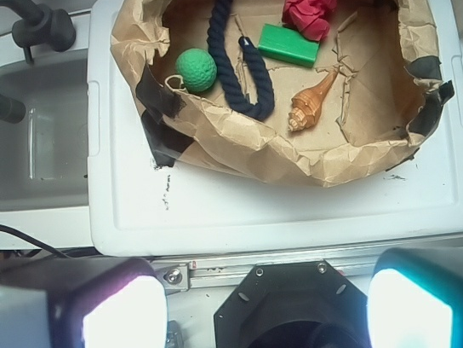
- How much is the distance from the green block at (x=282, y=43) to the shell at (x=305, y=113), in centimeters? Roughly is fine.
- 8cm
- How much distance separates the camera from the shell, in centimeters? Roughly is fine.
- 27cm
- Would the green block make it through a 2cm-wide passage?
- no
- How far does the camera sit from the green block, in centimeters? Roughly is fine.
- 29cm
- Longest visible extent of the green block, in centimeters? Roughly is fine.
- 6cm
